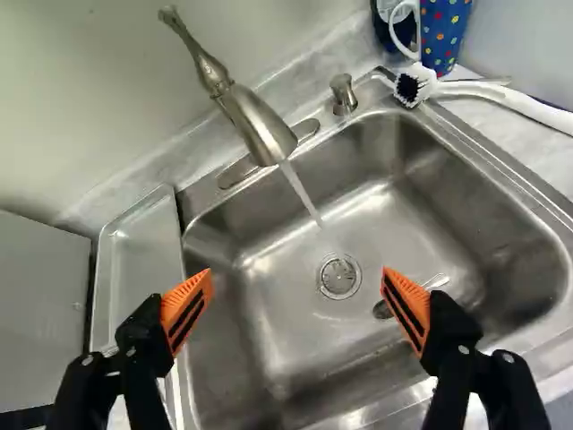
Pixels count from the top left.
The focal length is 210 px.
**What depth would a depth sensor at the camera report for the point at (377, 360)? Tell me briefly.**
The point at (377, 360) appears at a camera distance of 41.3cm.

**Along the camera's depth axis, how much farther is the point at (343, 310) than the point at (485, 12)? Answer in a sentence.**
The depth of the point at (343, 310) exceeds that of the point at (485, 12) by 18.0cm.

**need distance the point at (62, 123) to the point at (485, 12)
Tell me briefly.**
Straight-line distance, the point at (62, 123) to the point at (485, 12): 72.9cm.

**From this vantage point, how far off is the point at (192, 257)? Answer in a sentence.**
The image puts the point at (192, 257) at a depth of 45.0cm.

**Compute the depth of the point at (225, 182) in camera coordinates. Answer in a sentence.**
Seen from the camera, the point at (225, 182) lies at a depth of 47.7cm.

